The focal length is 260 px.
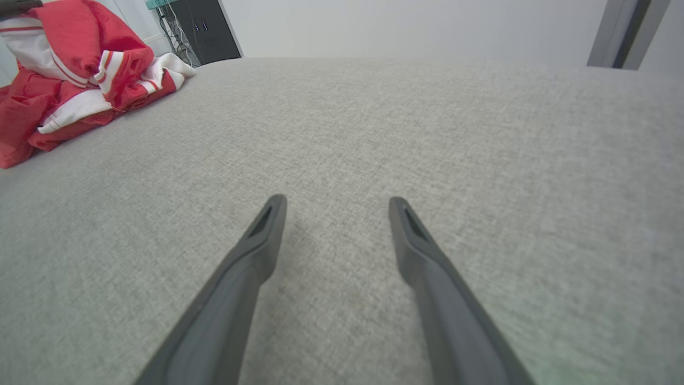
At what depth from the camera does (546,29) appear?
401mm

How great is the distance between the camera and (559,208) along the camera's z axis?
91 millimetres

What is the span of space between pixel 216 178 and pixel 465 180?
0.129 metres

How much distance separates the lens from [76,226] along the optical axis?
0.467 feet

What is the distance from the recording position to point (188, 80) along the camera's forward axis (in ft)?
1.156

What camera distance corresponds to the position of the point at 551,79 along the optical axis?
0.162 m

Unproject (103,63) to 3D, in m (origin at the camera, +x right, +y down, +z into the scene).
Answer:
(-0.238, -0.126, 0.249)

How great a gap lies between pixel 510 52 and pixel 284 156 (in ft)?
1.635

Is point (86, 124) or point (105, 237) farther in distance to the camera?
point (86, 124)

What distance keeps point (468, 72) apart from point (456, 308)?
185 mm

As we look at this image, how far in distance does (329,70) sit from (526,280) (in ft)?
0.781

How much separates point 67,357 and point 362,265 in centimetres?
11.0

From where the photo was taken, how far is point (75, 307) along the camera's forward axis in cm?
10.1

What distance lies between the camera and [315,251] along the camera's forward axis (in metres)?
0.097

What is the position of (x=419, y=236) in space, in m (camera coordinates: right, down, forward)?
(0.026, 0.015, 0.086)

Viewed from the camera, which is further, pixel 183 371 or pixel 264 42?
pixel 264 42

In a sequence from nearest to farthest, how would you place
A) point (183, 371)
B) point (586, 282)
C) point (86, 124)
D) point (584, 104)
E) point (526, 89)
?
point (183, 371)
point (586, 282)
point (584, 104)
point (526, 89)
point (86, 124)

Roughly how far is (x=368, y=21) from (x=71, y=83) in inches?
21.51

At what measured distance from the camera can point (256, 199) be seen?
127mm

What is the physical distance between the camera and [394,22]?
1.806 ft

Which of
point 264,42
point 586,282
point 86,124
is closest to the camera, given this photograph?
point 586,282

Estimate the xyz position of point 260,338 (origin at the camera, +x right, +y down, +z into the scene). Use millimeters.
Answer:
(-25, 45, 78)
